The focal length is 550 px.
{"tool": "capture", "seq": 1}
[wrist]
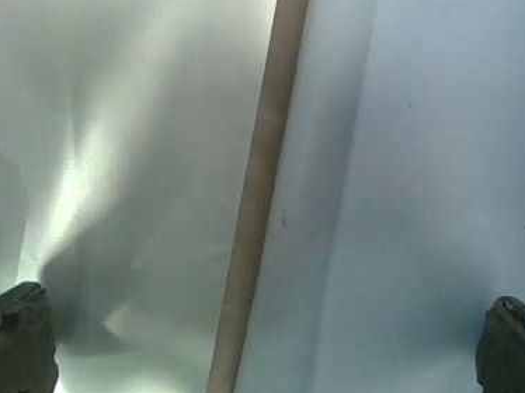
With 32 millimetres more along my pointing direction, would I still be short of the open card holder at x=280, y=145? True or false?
false
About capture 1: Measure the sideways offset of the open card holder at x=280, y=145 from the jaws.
1 millimetre right
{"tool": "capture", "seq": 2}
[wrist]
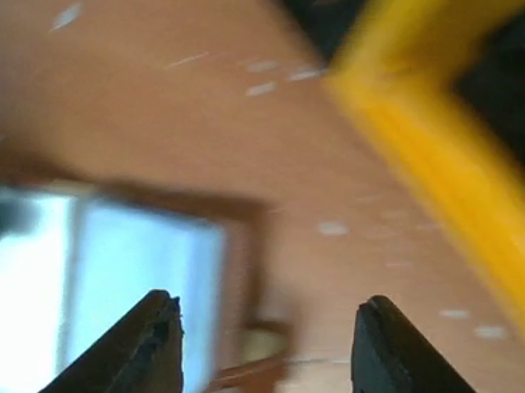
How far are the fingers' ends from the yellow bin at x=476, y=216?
82 millimetres
